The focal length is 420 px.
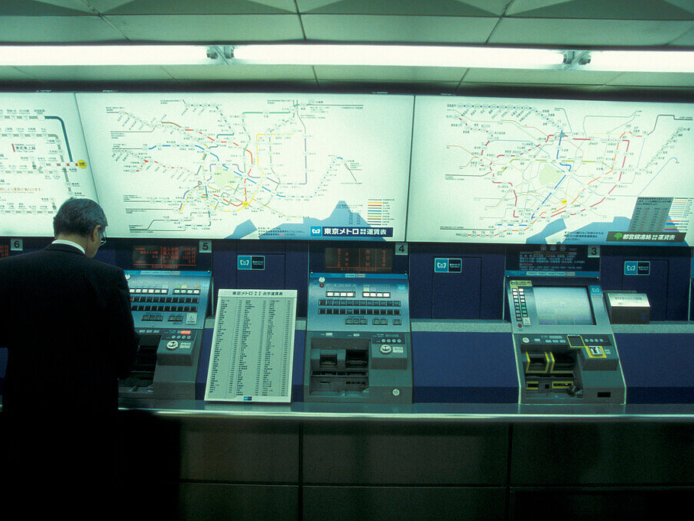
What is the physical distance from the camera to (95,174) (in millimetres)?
2793

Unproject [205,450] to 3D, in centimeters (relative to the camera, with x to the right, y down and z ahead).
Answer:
(-78, 104, 233)

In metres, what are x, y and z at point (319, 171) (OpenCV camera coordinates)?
(-0.18, -0.58, 2.71)

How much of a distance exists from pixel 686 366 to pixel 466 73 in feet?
7.52

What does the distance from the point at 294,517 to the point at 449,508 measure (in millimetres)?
853

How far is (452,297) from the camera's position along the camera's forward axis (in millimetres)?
2893

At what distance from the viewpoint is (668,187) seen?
270cm

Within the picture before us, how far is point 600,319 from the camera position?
270 cm

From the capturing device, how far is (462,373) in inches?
98.8

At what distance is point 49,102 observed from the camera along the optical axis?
269 centimetres

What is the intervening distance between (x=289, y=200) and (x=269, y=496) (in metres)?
1.76

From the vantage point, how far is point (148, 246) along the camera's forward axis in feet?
9.66

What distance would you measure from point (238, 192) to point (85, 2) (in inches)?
47.7

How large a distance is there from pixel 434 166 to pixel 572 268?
48.0 inches

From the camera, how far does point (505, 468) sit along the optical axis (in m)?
2.27

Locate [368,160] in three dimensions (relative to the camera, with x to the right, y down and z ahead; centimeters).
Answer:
(14, -65, 268)

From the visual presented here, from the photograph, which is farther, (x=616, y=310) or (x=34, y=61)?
(x=616, y=310)

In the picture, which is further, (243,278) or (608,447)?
(243,278)

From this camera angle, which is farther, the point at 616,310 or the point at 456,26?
the point at 616,310

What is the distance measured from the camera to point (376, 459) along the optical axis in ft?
7.51

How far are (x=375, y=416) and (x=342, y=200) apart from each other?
1351mm
